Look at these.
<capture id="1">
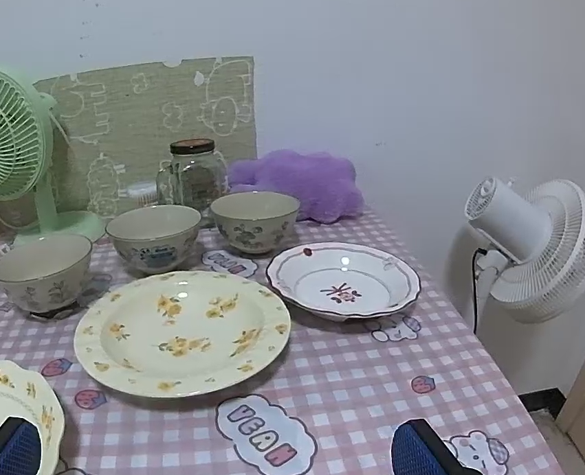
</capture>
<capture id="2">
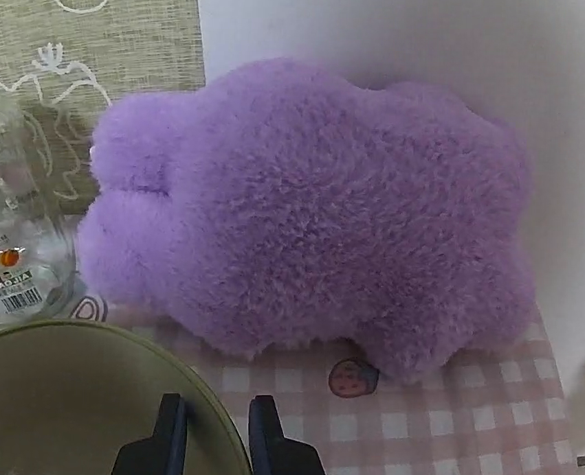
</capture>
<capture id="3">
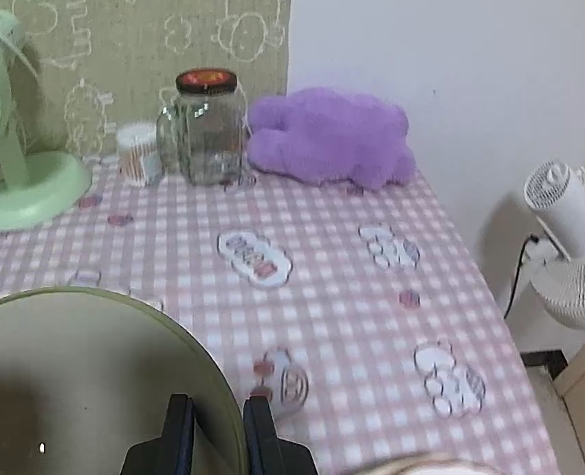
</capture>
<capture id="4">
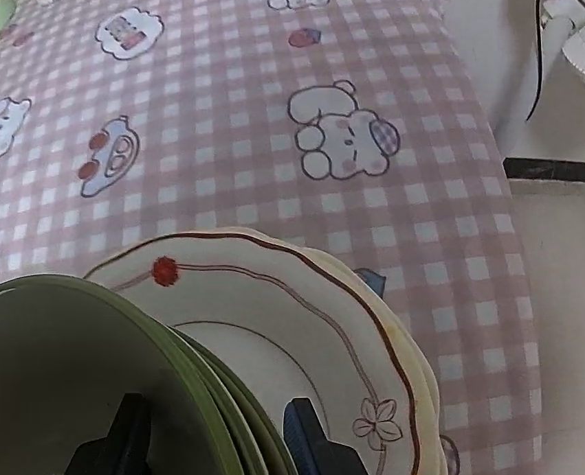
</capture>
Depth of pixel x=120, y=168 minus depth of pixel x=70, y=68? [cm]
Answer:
About -6.2 centimeters
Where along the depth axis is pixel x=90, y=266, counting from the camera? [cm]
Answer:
About 24.0 centimeters
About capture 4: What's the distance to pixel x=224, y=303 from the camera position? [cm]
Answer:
About 17.5 centimeters
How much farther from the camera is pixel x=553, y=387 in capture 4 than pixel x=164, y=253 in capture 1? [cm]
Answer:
33.7 centimeters
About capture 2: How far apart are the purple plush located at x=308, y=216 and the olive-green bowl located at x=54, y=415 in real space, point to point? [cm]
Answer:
About 11.9 centimeters
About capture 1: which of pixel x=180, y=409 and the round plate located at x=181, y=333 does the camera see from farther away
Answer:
The round plate located at x=181, y=333
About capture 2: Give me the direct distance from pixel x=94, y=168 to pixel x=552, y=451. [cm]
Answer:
About 27.6 centimeters
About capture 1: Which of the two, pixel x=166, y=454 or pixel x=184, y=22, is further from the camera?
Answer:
Pixel x=184, y=22
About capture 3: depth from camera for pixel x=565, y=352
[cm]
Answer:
About 118.5 centimeters
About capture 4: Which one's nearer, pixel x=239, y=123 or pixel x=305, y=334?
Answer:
Pixel x=305, y=334
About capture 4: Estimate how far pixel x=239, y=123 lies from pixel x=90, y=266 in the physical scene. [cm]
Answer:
About 13.2 centimeters
